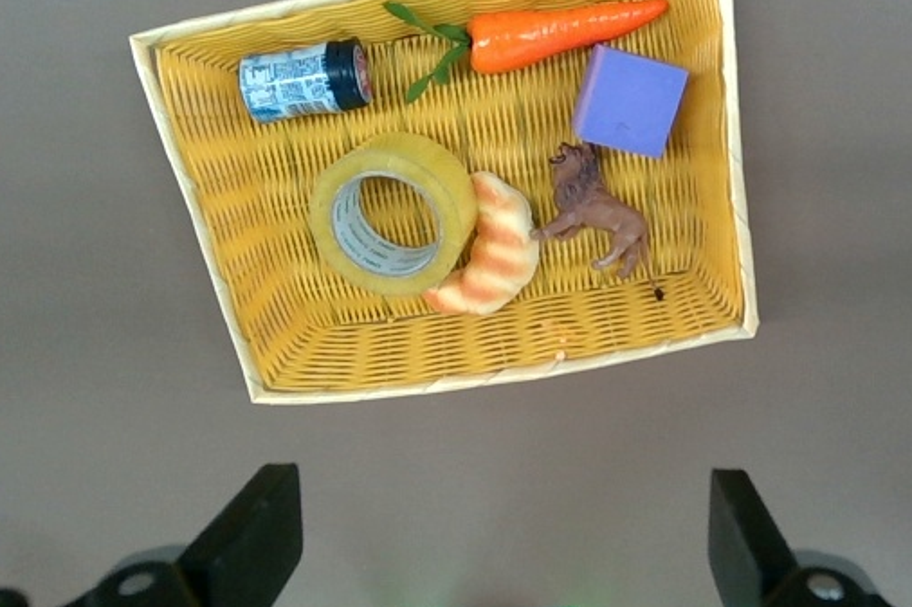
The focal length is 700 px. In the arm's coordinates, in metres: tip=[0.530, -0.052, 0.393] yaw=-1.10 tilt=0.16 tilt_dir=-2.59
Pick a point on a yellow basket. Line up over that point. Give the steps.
Yellow basket: pixel (314, 337)
Where the gripper would land: (531, 170)
Gap right in the image ≈ -0.180 m
Gap up in the image ≈ -0.135 m
Image right, in the arm's axes = (cos(yaw), sin(yaw)) = (cos(-1.10), sin(-1.10)) = (0.454, -0.891)
Image up, in the arm's axes = (-sin(yaw), cos(yaw)) = (0.891, 0.454)
Move = gap right * image right + gap up * image up = -0.180 * (0.454, -0.891) + (-0.135) * (0.891, 0.454) = (-0.202, 0.099) m
Target = tip + move = (0.530, -0.052) + (-0.202, 0.099) = (0.328, 0.047) m
Distance to move = sqrt((-0.202)^2 + 0.099^2) = 0.225 m
Already lined up (within 0.02 m)? 0.225 >= 0.02, so no
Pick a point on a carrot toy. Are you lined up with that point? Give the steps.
Carrot toy: pixel (500, 40)
Where the gripper would land: (531, 170)
Gap right in the image ≈ -0.019 m
Gap up in the image ≈ 0.098 m
Image right, in the arm's axes = (cos(yaw), sin(yaw)) = (cos(-1.10), sin(-1.10)) = (0.454, -0.891)
Image up, in the arm's axes = (-sin(yaw), cos(yaw)) = (0.891, 0.454)
Move = gap right * image right + gap up * image up = -0.019 * (0.454, -0.891) + 0.098 * (0.891, 0.454) = (0.079, 0.061) m
Target = tip + move = (0.530, -0.052) + (0.079, 0.061) = (0.609, 0.009) m
Distance to move = sqrt(0.079^2 + 0.061^2) = 0.100 m
Lined up (within 0.02 m)? 0.100 >= 0.02, so no
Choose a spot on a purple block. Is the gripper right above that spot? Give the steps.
Purple block: pixel (631, 92)
Where the gripper would land: (531, 170)
Gap right in the image ≈ 0.068 m
Gap up in the image ≈ 0.064 m
Image right, in the arm's axes = (cos(yaw), sin(yaw)) = (cos(-1.10), sin(-1.10)) = (0.454, -0.891)
Image up, in the arm's axes = (-sin(yaw), cos(yaw)) = (0.891, 0.454)
Move = gap right * image right + gap up * image up = 0.068 * (0.454, -0.891) + 0.064 * (0.891, 0.454) = (0.088, -0.032) m
Target = tip + move = (0.530, -0.052) + (0.088, -0.032) = (0.618, -0.084) m
Distance to move = sqrt(0.088^2 + (-0.032)^2) = 0.094 m
Lined up (within 0.02 m)? 0.094 >= 0.02, so no
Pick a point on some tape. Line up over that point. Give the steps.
Tape: pixel (375, 263)
Where the gripper would land: (531, 170)
Gap right in the image ≈ -0.116 m
Gap up in the image ≈ -0.060 m
Image right, in the arm's axes = (cos(yaw), sin(yaw)) = (cos(-1.10), sin(-1.10)) = (0.454, -0.891)
Image up, in the arm's axes = (-sin(yaw), cos(yaw)) = (0.891, 0.454)
Move = gap right * image right + gap up * image up = -0.116 * (0.454, -0.891) + (-0.060) * (0.891, 0.454) = (-0.106, 0.076) m
Target = tip + move = (0.530, -0.052) + (-0.106, 0.076) = (0.424, 0.024) m
Distance to move = sqrt((-0.106)^2 + 0.076^2) = 0.130 m
Already lined up (within 0.02 m)? 0.130 >= 0.02, so no
